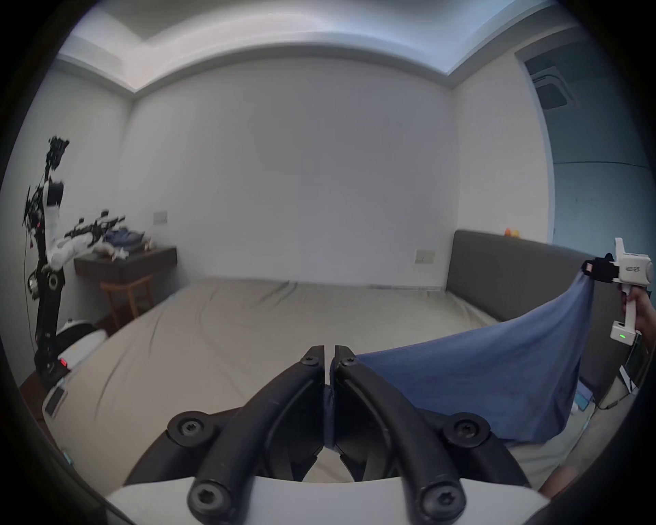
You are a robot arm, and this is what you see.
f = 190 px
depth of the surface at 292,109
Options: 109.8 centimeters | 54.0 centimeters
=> 109.8 centimeters
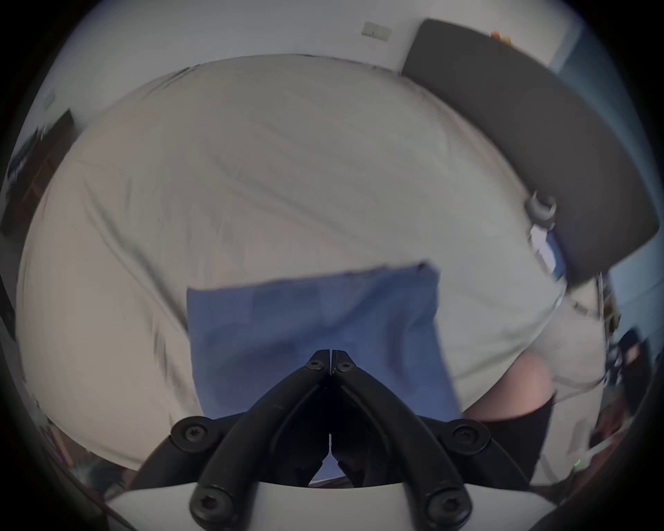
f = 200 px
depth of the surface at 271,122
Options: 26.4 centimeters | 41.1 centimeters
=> 26.4 centimeters
